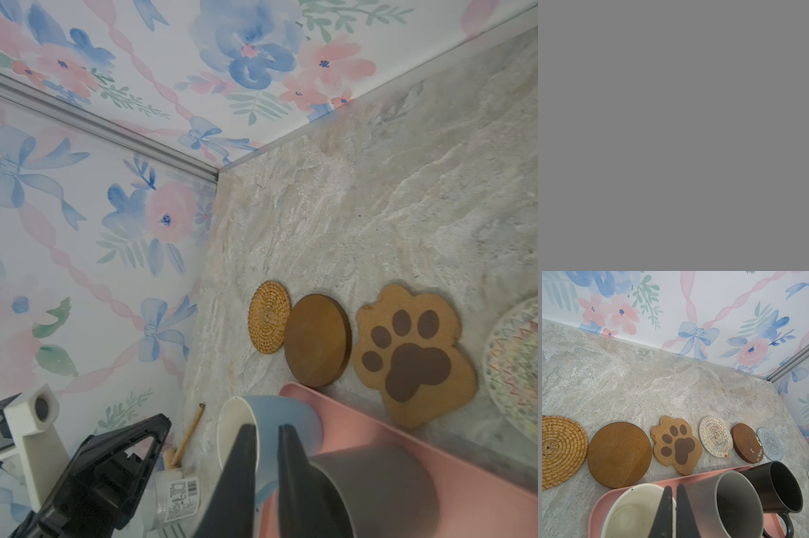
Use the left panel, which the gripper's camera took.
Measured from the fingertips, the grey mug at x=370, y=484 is 18 cm away.
